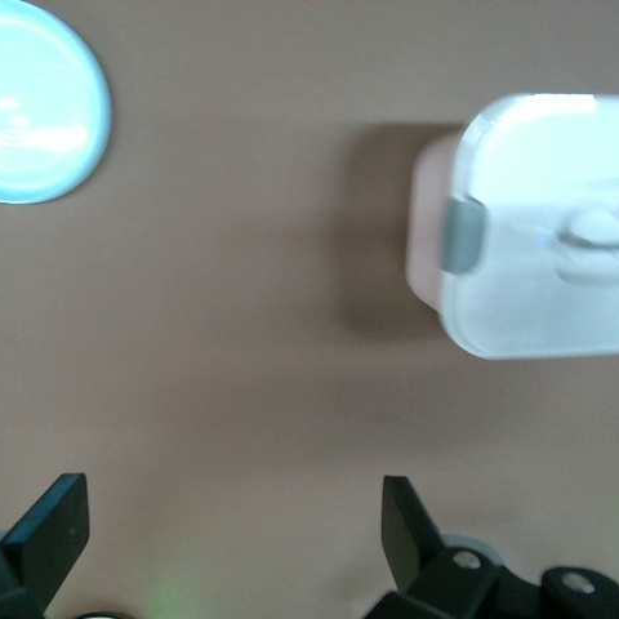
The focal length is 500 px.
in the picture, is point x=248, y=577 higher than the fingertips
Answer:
no
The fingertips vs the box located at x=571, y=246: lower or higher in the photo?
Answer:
lower
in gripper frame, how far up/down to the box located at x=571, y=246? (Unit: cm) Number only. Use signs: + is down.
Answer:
-9.9
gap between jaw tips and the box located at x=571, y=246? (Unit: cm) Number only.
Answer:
43.8
